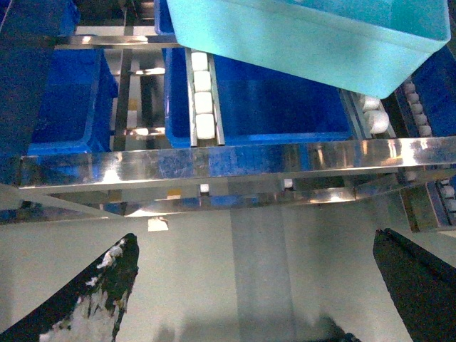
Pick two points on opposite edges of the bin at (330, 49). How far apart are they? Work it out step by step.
True span ≈ 29.2 cm
Opposite edges: (196, 49), (439, 49)
Span in pixels = 439 - 196 = 243 px
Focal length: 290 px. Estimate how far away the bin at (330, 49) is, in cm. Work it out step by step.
Depth = focal length * true span / span in pixels = 290 * 29.2 / 243 = 34.8 cm
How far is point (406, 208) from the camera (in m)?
0.841
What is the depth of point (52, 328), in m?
0.060
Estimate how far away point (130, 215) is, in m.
0.751
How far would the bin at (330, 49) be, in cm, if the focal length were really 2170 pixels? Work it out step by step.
Depth = focal length * true span / span in pixels = 2170 * 29.2 / 243 = 260.8 cm
